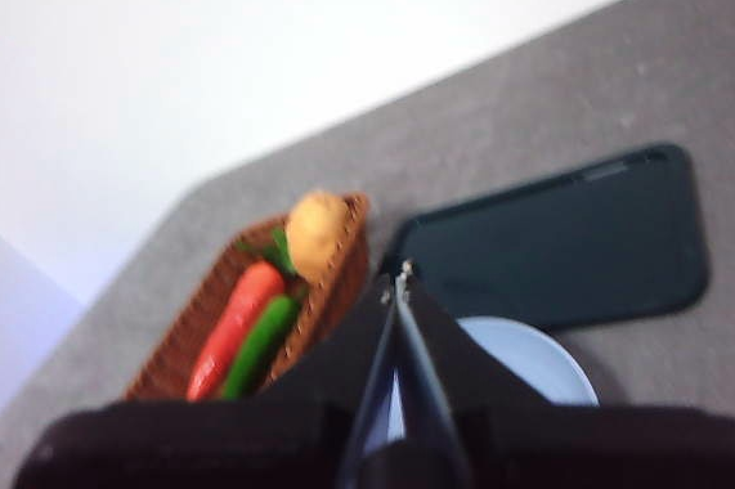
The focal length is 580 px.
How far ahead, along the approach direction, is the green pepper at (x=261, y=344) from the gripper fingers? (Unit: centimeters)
approximately 30.0 cm

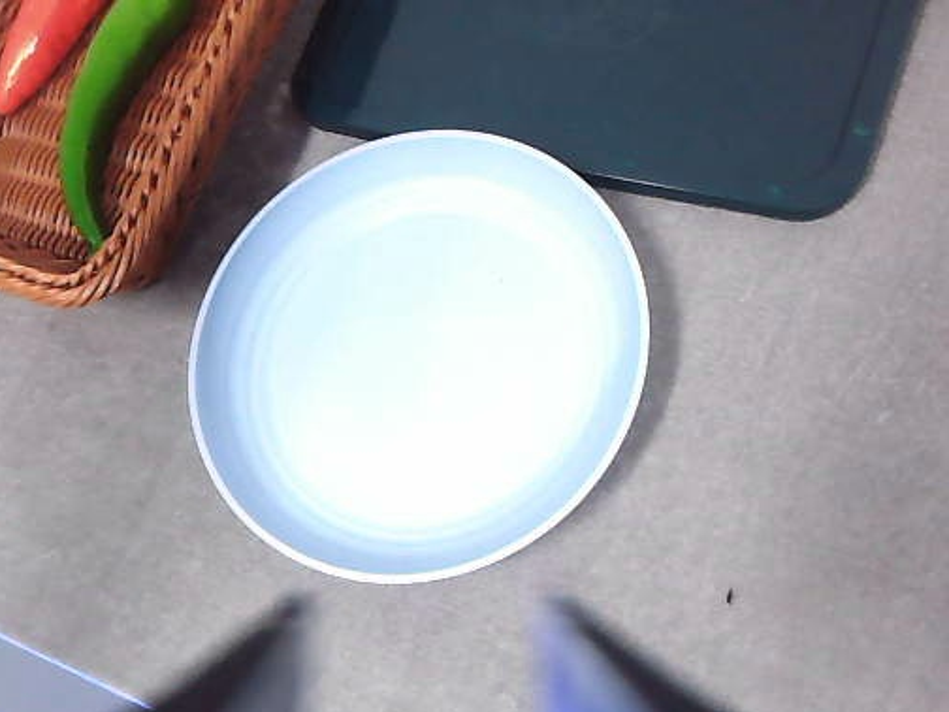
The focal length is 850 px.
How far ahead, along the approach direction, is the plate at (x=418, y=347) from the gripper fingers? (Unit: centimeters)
approximately 26.2 cm

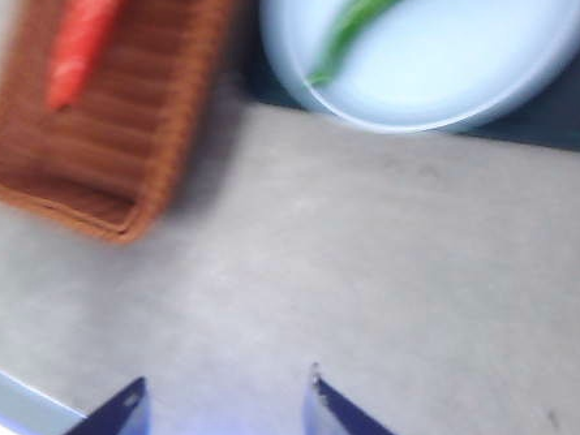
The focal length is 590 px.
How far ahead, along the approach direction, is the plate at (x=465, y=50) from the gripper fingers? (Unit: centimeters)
approximately 30.1 cm

